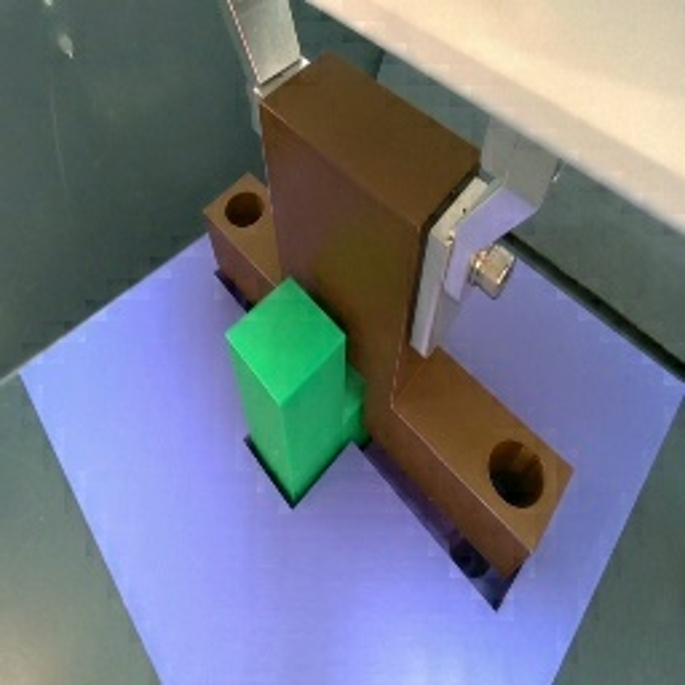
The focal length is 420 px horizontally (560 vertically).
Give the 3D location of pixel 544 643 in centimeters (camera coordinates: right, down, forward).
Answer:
(7.5, 8.1, 14.8)

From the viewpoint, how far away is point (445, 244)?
104 millimetres

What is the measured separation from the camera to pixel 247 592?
0.508ft

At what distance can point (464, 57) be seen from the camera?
71 mm

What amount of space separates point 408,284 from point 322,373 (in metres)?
0.04

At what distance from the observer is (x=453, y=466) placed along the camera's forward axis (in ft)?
0.49

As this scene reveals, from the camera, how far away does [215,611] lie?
0.498 ft

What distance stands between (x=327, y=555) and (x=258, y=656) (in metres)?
0.04

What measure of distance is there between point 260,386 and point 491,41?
3.79 inches

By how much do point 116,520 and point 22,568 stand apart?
0.286 feet

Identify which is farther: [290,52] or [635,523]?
[635,523]

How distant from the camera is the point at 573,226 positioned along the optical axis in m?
0.30

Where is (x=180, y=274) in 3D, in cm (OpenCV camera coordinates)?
(-8.6, -2.8, 23.1)

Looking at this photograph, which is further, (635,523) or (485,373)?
(635,523)

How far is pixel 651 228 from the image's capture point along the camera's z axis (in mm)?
271

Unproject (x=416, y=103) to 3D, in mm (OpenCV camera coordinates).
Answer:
(70, -154, 356)

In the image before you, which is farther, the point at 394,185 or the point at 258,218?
the point at 258,218

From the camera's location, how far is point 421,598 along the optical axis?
15.5cm

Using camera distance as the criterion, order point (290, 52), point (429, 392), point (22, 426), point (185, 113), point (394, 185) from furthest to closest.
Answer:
point (185, 113) → point (22, 426) → point (429, 392) → point (290, 52) → point (394, 185)

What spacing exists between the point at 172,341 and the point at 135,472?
0.05m

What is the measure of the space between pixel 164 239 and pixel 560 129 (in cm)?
29.3

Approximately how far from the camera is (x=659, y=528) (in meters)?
0.22

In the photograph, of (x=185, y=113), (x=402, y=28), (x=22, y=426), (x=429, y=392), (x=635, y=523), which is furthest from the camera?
(x=185, y=113)
